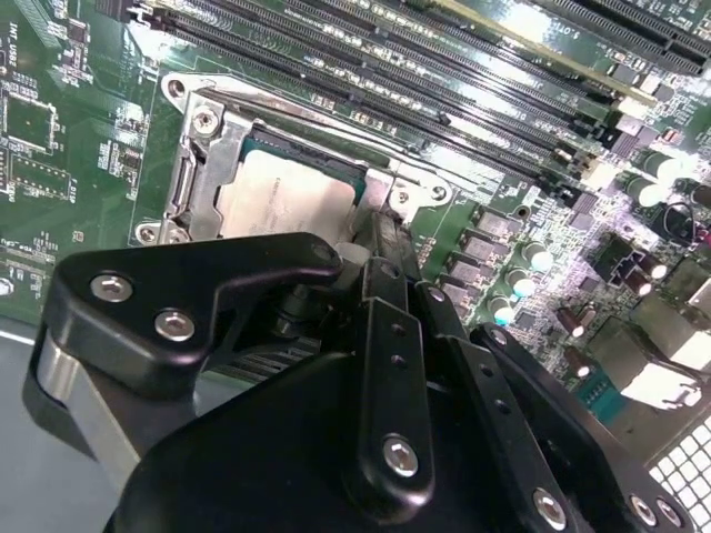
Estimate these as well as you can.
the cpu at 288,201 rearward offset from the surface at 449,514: 87 millimeters
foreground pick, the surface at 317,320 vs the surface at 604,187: the surface at 317,320
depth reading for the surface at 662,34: 125 millimeters
